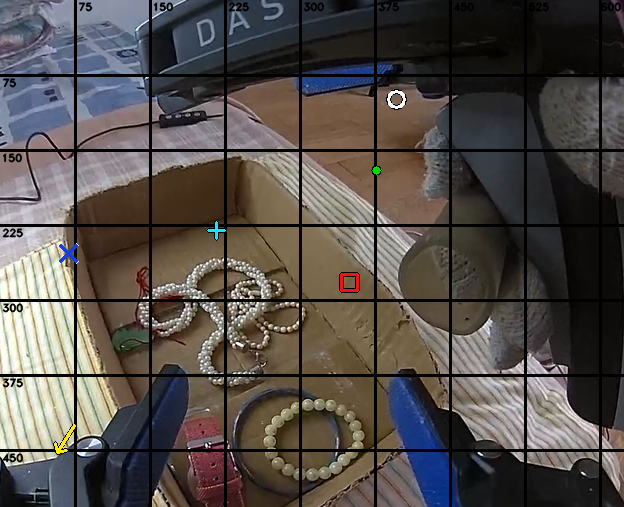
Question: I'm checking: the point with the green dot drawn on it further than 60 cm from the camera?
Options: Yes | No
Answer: Yes

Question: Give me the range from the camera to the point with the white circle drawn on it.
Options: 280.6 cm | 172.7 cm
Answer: 172.7 cm

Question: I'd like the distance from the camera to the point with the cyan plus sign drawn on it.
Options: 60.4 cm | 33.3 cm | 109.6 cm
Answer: 33.3 cm

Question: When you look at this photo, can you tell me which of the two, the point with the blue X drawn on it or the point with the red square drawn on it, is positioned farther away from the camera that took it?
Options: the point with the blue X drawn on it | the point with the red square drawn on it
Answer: the point with the red square drawn on it

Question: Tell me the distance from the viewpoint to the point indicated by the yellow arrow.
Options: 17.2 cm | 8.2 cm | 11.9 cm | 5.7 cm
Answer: 17.2 cm

